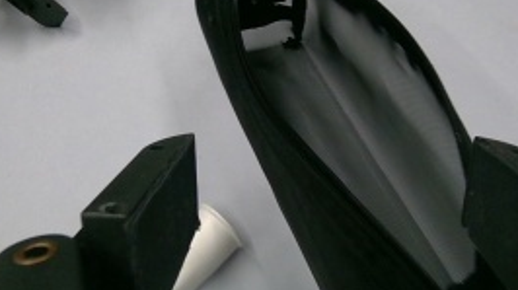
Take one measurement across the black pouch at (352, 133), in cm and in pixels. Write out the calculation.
Actual span ≈ 7.4 cm
Endpoints: (267, 175), (442, 90)
Apparent span = √((442 - 267)² + (175 - 90)²) = 195 px
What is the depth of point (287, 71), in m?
0.270
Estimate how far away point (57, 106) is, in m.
0.257
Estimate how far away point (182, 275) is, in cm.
17.6
